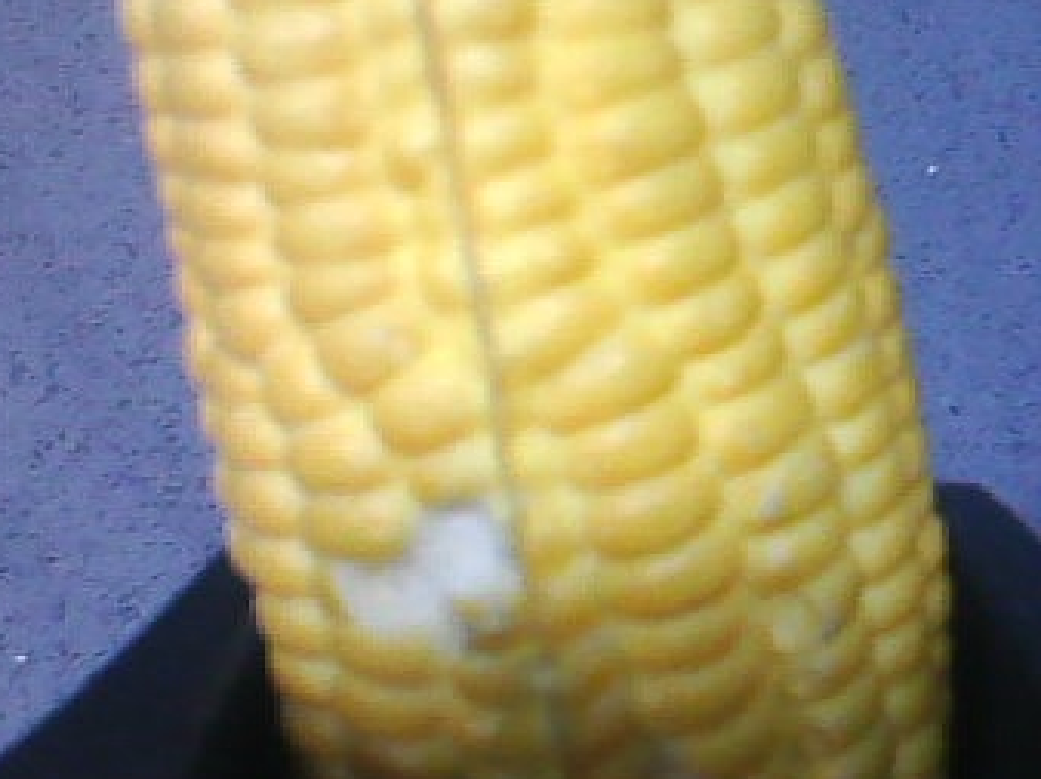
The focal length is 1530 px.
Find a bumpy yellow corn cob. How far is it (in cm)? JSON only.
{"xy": [549, 364], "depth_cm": 8.4}
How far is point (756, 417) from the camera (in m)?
0.088
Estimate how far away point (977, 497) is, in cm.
10.9
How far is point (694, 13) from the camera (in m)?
0.087
